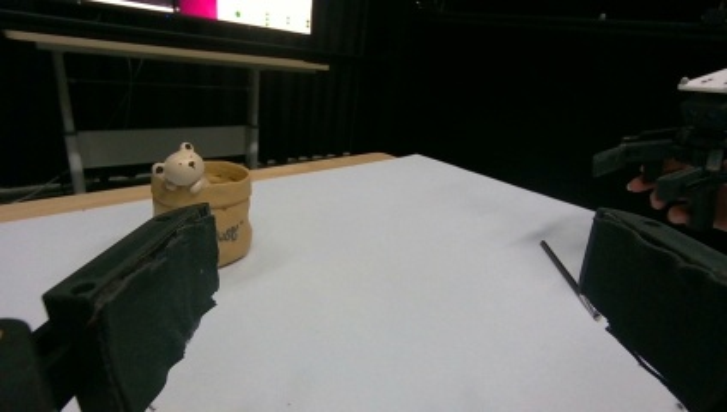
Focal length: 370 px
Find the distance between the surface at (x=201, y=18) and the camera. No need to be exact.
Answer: The depth is 59in.
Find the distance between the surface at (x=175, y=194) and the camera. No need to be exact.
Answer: The depth is 11in.
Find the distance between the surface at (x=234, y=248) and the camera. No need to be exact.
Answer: The depth is 13in.
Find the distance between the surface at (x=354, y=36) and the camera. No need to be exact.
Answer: The depth is 89in.
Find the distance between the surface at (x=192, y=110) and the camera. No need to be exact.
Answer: The depth is 78in.
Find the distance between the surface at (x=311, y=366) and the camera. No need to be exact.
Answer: The depth is 9in.
